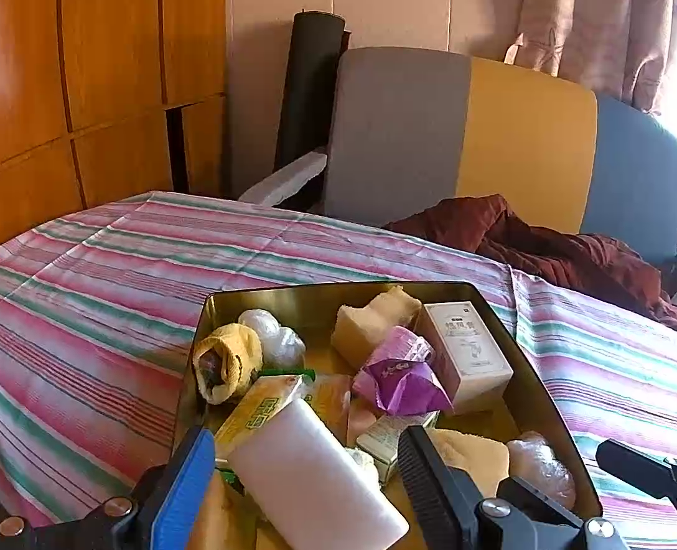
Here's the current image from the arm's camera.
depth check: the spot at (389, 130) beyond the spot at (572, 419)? yes
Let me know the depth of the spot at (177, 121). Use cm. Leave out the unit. 109.6
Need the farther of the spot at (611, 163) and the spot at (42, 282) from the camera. spot at (611, 163)
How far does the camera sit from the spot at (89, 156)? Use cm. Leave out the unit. 80.8
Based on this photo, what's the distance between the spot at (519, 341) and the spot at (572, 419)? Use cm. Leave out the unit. 11.6
